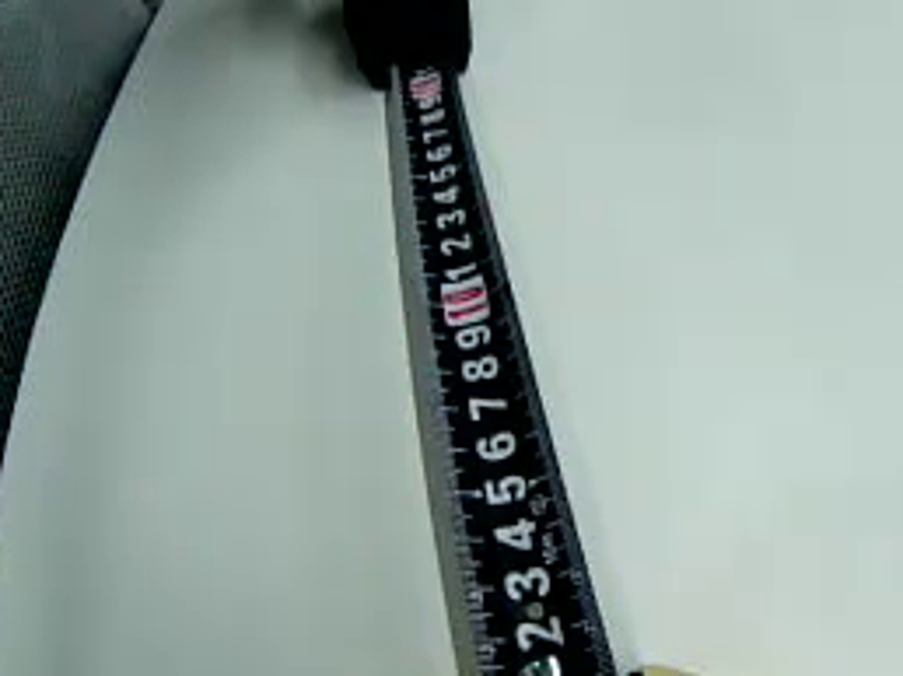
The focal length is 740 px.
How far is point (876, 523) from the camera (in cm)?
14.0
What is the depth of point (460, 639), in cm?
13.2
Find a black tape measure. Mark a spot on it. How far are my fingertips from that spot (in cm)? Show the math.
Where the fingertips would meet: pixel (561, 672), depth ≈ 12.5 cm
Black tape measure: pixel (491, 467), depth ≈ 14.8 cm
Forward = object depth − fingertip depth = 14.8 − 12.5 = 2.3 cm
Right of the fingertips ≈ -1.4 cm
Down from the fingertips ≈ -3.4 cm
Total distance = √(forward² + right² + down²) = √(2.3² + (-1.4)² + (-3.4)²) = 4.3 cm
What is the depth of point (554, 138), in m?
0.226
